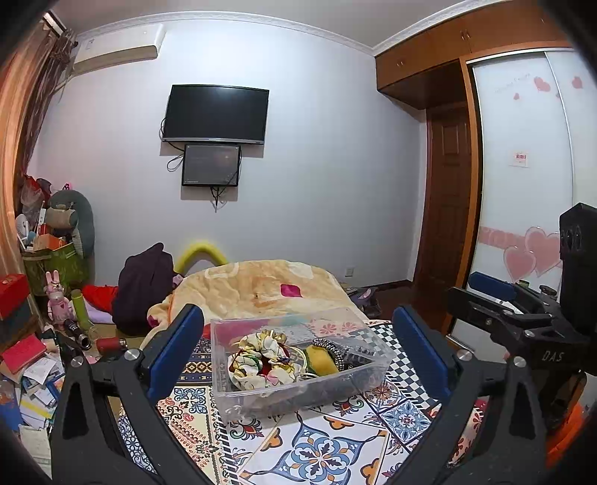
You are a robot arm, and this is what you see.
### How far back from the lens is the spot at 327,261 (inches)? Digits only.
79.1

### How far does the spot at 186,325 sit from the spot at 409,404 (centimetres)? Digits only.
35.7

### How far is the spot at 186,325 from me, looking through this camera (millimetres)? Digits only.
92

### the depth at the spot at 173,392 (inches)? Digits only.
10.1

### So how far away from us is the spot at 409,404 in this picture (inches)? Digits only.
10.3

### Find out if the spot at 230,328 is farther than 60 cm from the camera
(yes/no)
No

